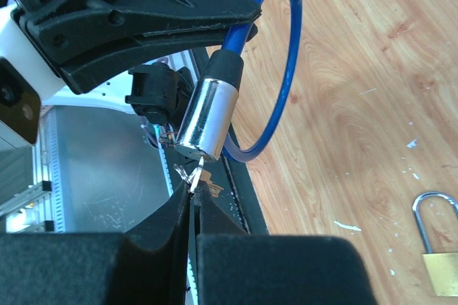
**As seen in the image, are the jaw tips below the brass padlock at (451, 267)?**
no

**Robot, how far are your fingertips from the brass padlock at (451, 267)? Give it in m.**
0.340 m

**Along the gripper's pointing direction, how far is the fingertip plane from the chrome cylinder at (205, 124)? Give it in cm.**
1.9 cm

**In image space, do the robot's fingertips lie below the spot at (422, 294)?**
no

